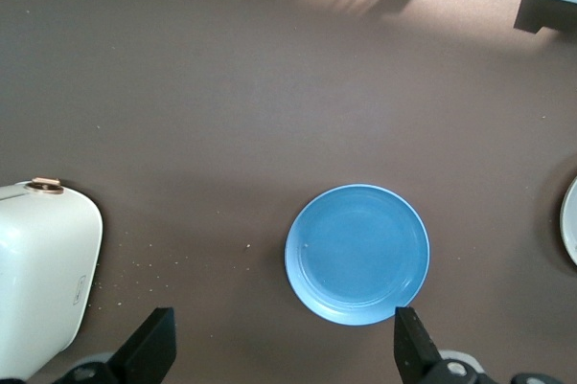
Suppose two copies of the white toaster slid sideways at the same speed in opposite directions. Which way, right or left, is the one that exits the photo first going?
left
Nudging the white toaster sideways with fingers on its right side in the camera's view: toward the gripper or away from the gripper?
away from the gripper
